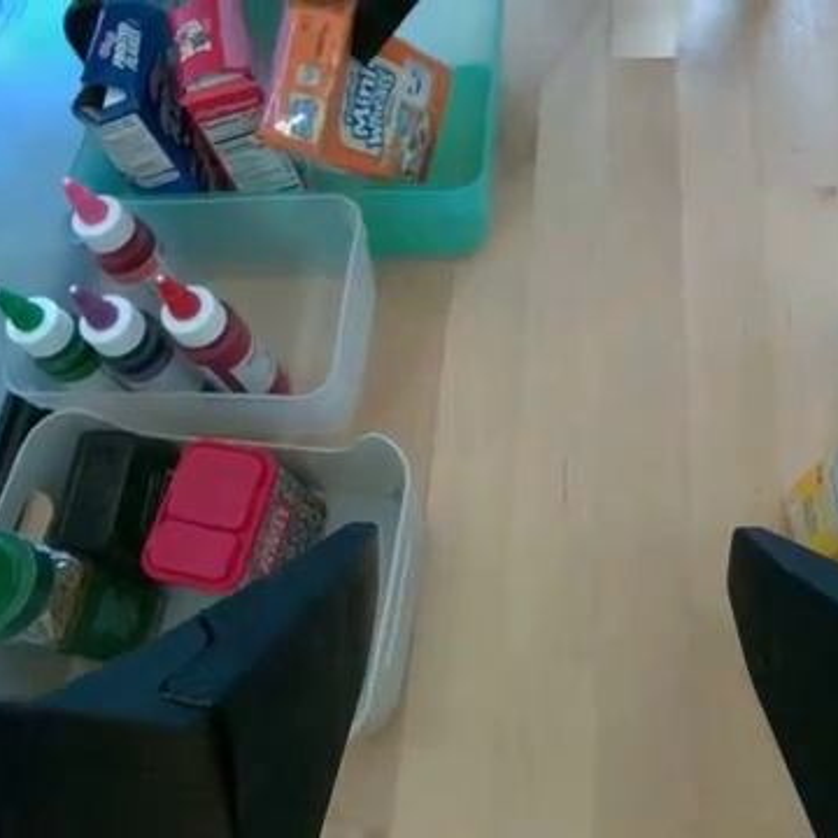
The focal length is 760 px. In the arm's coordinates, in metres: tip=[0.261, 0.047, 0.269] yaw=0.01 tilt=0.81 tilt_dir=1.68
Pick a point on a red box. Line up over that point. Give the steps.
Red box: at (224, 96)
Going straight down, the gripper lands at: (569, 724)
Offset right in the picture: about -0.160 m
Offset up in the picture: about 0.296 m
Picture right, in the arm's axes = (cos(yaw), sin(yaw)) = (cos(0.01), sin(0.01)) = (1.000, 0.010)
Picture up, in the arm's axes = (-sin(yaw), cos(yaw)) = (-0.010, 1.000)
Move = offset right * picture right + offset up * picture up = -0.160 * (1.000, 0.010) + 0.296 * (-0.010, 1.000) = (-0.163, 0.294) m
Goal = tip + move = (0.261, 0.047) + (-0.163, 0.294) = (0.098, 0.341) m
Length of the move = sqrt((-0.163)^2 + 0.294^2) = 0.336 m
Lined up already (within 0.02 m)? 0.336 >= 0.02, so no
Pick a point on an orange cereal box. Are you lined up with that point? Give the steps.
Orange cereal box: at (352, 115)
Going straight down, the gripper lands at: (569, 724)
Offset right in the picture: about -0.098 m
Offset up in the picture: about 0.299 m
Picture right, in the arm's axes = (cos(yaw), sin(yaw)) = (cos(0.01), sin(0.01)) = (1.000, 0.010)
Picture up, in the arm's axes = (-sin(yaw), cos(yaw)) = (-0.010, 1.000)
Move = offset right * picture right + offset up * picture up = -0.098 * (1.000, 0.010) + 0.299 * (-0.010, 1.000) = (-0.101, 0.298) m
Goal = tip + move = (0.261, 0.047) + (-0.101, 0.298) = (0.160, 0.345) m
Length of the move = sqrt((-0.101)^2 + 0.298^2) = 0.315 m
Lined up (within 0.02 m)? 0.315 >= 0.02, so no
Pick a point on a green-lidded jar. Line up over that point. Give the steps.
Green-lidded jar: at (17, 594)
Going straight down, the gripper lands at: (569, 724)
Offset right in the picture: about -0.218 m
Offset up in the picture: about 0.042 m
Picture right, in the arm's axes = (cos(yaw), sin(yaw)) = (cos(0.01), sin(0.01)) = (1.000, 0.010)
Picture up, in the arm's axes = (-sin(yaw), cos(yaw)) = (-0.010, 1.000)
Move = offset right * picture right + offset up * picture up = -0.218 * (1.000, 0.010) + 0.042 * (-0.010, 1.000) = (-0.218, 0.040) m
Goal = tip + move = (0.261, 0.047) + (-0.218, 0.040) = (0.043, 0.087) m
Length of the move = sqrt((-0.218)^2 + 0.040^2) = 0.222 m
Lined up already (within 0.02 m)? 0.222 >= 0.02, so no
